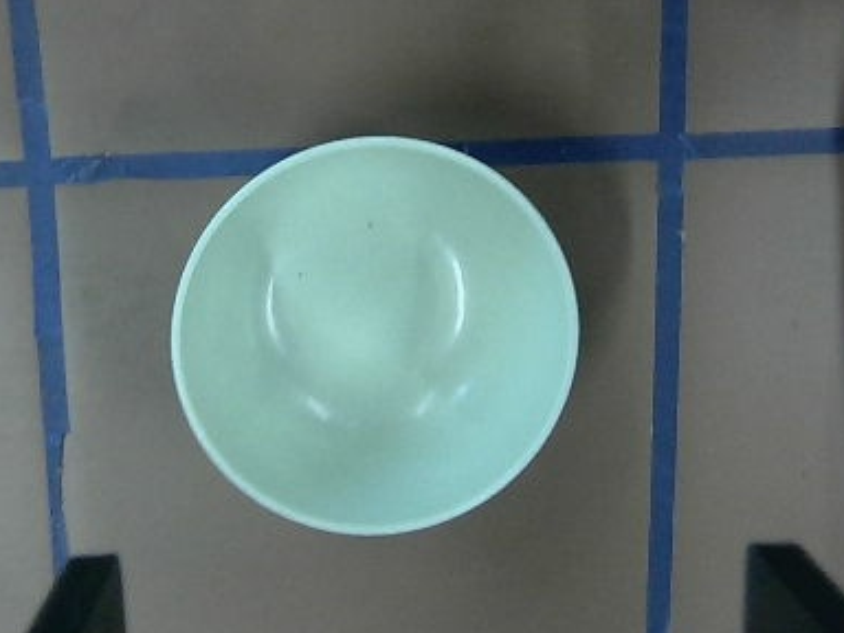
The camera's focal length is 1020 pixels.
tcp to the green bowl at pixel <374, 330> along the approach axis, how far Approx. 231 millimeters.
